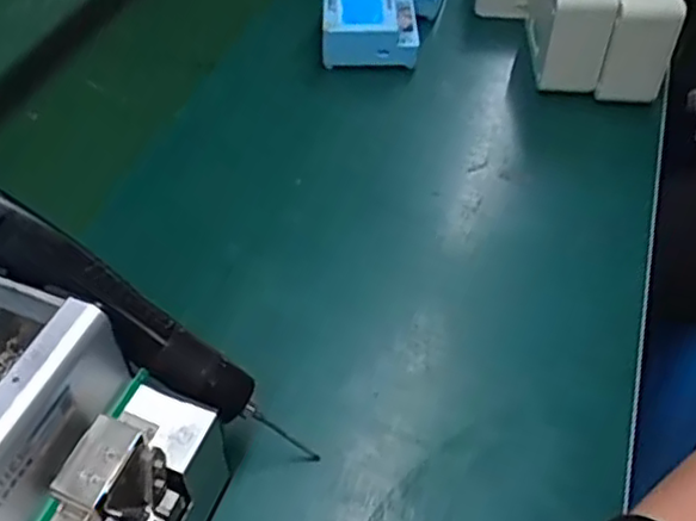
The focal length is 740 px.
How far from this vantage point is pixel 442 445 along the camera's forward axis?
48.7 centimetres

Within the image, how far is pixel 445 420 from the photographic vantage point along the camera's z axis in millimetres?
499

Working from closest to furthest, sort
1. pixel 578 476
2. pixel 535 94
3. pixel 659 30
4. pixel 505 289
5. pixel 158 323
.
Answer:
pixel 158 323
pixel 578 476
pixel 505 289
pixel 659 30
pixel 535 94

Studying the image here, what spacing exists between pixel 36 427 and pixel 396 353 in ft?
0.875

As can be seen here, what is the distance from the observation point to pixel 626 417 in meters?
0.509

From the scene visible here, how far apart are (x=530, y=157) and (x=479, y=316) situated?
190 mm

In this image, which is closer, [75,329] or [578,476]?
[75,329]

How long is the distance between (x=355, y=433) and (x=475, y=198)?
0.247 meters

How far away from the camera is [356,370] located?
1.697 feet

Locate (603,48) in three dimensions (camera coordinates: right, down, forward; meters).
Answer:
(0.230, -0.192, 0.679)

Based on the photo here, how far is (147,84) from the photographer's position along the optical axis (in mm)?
770

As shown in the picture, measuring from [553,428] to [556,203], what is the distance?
216 mm

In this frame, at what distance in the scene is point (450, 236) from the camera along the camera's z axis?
1.996 feet

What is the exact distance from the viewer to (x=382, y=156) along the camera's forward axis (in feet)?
2.213

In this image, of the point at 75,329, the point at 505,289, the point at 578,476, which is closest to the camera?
the point at 75,329

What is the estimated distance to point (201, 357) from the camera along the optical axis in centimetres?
43.2

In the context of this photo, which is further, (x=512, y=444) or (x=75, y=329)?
(x=512, y=444)

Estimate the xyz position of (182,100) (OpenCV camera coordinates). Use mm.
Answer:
(-166, -160, 726)

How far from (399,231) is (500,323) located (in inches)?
4.42

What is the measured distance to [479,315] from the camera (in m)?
0.563

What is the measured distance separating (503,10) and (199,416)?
63.3cm

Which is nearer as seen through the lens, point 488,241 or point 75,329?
point 75,329

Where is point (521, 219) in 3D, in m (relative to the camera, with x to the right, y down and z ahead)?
(0.143, -0.034, 0.624)
